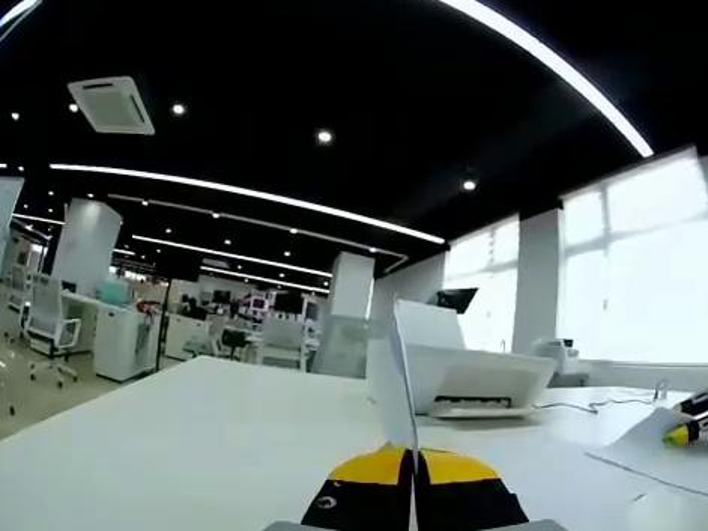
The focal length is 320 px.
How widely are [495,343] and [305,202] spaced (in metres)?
3.025

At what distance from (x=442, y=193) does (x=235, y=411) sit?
3947 mm

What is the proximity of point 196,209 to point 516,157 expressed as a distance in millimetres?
5021

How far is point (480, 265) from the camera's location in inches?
166.22

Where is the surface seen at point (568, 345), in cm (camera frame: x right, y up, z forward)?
(176.5, -63.3, 212.1)

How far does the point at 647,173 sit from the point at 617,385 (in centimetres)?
194.0

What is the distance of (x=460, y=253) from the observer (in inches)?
188.94

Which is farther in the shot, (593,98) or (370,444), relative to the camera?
(593,98)

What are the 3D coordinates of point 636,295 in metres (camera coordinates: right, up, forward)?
(2.270, -0.176, 1.804)

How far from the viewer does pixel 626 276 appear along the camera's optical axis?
1953 mm

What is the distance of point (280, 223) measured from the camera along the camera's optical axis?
18.082 ft

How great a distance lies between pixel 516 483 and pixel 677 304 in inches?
97.86

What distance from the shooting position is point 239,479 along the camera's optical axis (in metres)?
0.215

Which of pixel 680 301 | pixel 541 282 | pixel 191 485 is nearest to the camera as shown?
pixel 191 485

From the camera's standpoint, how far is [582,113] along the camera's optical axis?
6.322 ft

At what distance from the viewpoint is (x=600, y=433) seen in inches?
15.81

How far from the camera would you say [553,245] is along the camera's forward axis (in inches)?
112.57

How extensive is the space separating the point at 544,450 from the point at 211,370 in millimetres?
756

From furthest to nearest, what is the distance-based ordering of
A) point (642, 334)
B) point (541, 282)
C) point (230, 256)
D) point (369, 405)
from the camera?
point (230, 256) → point (541, 282) → point (642, 334) → point (369, 405)

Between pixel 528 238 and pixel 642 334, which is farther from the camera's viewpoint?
pixel 528 238

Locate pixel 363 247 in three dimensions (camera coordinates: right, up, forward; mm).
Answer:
(164, 332, 5843)

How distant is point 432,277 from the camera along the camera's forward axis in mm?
5440
